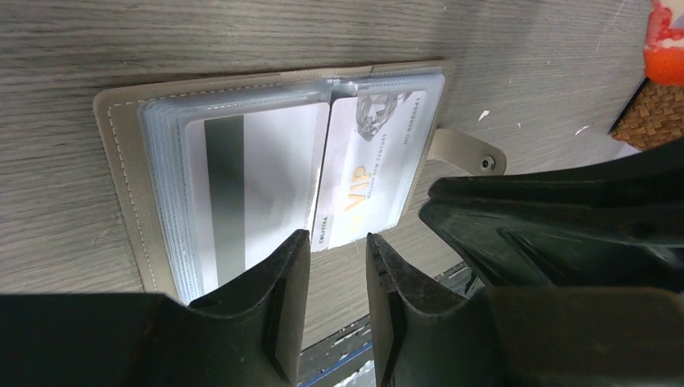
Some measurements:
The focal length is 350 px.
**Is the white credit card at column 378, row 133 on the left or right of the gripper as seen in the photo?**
right

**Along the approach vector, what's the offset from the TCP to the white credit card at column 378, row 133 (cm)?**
4.5 cm

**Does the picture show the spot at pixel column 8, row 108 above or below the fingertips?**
above

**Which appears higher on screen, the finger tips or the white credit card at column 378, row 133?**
the white credit card at column 378, row 133

